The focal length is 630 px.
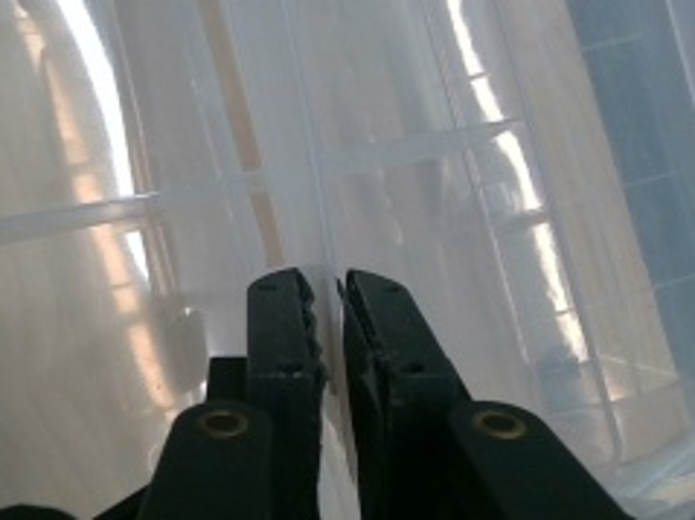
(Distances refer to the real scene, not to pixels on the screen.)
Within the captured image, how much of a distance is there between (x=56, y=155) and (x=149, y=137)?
0.137 feet

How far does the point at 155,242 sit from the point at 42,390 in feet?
0.262

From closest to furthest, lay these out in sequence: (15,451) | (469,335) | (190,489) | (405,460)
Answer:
(190,489) → (405,460) → (15,451) → (469,335)

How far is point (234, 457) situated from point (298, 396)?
18 millimetres

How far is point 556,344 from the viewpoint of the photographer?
36.1 cm

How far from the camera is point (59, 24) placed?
270 millimetres

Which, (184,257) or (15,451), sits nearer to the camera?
(15,451)

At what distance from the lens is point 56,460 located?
0.247 m

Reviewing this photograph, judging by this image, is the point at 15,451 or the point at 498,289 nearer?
the point at 15,451

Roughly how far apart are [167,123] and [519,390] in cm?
22.8

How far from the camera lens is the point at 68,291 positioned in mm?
257

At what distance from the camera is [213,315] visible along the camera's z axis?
0.284m

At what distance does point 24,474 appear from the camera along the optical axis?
0.790 ft

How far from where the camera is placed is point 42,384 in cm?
24.8

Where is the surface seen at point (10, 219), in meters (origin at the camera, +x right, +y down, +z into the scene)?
(-0.141, -0.017, 0.250)

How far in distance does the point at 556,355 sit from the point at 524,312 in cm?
3.1

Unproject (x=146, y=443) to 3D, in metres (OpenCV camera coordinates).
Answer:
(-0.087, 0.080, 0.264)

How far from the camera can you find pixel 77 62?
27.1 centimetres

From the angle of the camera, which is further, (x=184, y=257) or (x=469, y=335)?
(x=469, y=335)

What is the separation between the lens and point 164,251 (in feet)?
0.909

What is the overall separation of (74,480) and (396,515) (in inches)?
8.45

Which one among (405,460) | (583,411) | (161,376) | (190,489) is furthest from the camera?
(583,411)

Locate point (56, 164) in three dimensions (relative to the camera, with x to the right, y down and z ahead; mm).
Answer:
(-126, -42, 262)
